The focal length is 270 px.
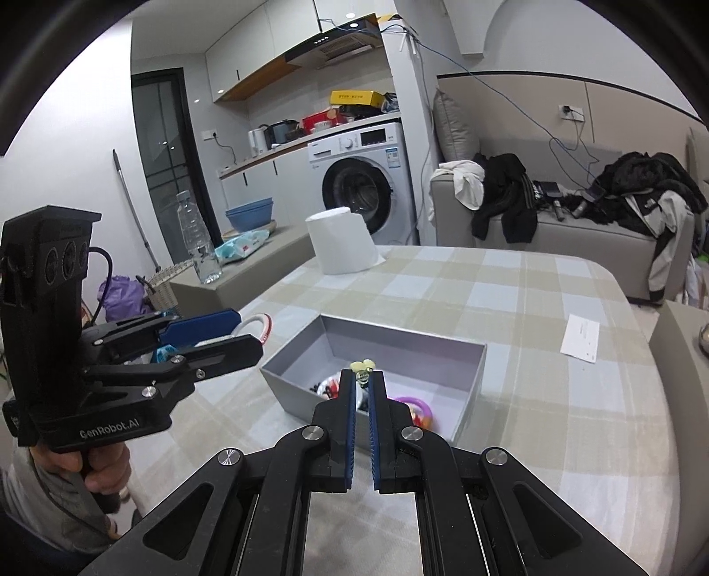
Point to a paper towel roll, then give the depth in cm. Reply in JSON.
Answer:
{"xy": [342, 241], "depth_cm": 52.3}

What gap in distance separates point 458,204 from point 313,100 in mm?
1690

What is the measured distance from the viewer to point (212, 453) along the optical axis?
0.227 metres

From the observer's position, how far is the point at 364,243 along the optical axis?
1.797 ft

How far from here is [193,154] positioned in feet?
5.711

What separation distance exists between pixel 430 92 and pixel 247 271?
4.413ft

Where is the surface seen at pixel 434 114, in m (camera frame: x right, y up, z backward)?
(0.372, 1.006, -1.131)

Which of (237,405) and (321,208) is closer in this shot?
(237,405)

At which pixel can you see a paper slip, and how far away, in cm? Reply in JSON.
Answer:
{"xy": [581, 340], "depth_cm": 25.7}

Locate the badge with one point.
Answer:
[257,328]

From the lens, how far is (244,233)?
0.733 m

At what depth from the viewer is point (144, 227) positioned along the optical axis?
1.128 m

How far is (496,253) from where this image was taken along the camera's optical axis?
0.503 m

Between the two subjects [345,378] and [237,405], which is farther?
[237,405]

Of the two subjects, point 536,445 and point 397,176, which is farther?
point 397,176

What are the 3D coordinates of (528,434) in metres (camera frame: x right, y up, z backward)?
(0.145, -0.111, -0.188)

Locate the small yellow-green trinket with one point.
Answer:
[362, 366]

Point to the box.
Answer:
(287, 376)

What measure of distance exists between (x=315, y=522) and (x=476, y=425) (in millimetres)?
160

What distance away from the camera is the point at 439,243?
48.48 inches

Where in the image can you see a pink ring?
[419, 405]

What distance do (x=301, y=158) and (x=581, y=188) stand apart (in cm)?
172.3

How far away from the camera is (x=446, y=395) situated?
249 millimetres
